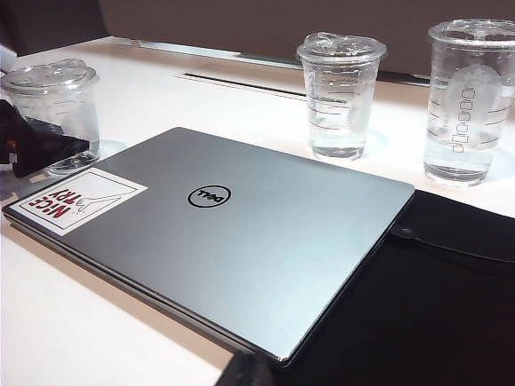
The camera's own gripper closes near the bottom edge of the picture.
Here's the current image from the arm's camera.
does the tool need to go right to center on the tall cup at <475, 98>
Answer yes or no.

Yes

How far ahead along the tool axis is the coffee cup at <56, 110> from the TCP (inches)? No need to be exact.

About 14 inches

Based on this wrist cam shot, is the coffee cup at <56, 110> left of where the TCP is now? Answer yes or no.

Yes

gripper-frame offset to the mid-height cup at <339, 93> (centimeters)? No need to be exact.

Right by 5 centimeters, then down by 3 centimeters, then forward by 36 centimeters

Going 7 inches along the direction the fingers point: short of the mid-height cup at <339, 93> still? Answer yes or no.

Yes

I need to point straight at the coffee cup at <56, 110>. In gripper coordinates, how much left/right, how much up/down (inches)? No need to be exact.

Left by 10 inches, then down by 2 inches

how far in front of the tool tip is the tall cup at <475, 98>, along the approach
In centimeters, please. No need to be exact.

About 30 centimeters

